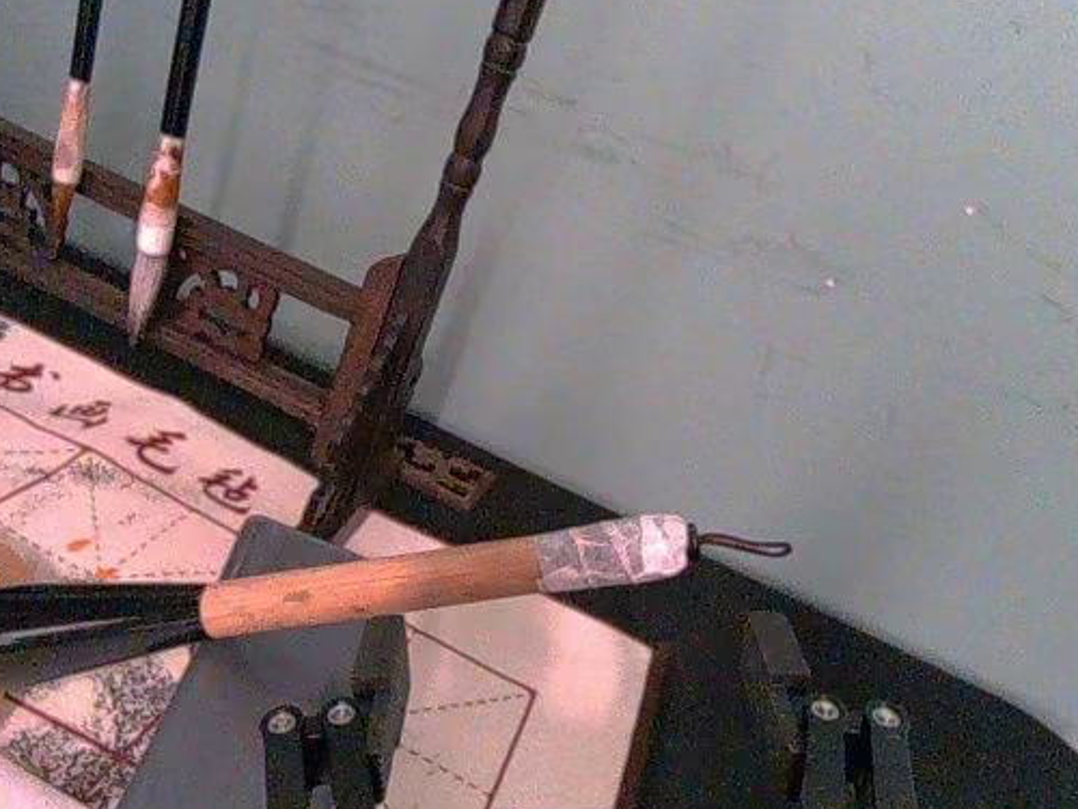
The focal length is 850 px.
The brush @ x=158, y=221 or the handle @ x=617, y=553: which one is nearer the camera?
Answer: That would be the handle.
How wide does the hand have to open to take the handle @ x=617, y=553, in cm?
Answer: roughly 1.2 cm
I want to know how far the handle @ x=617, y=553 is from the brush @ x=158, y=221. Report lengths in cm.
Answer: Straight line: 21.3 cm.
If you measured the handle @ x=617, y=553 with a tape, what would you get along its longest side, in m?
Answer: My estimate is 0.112 m.
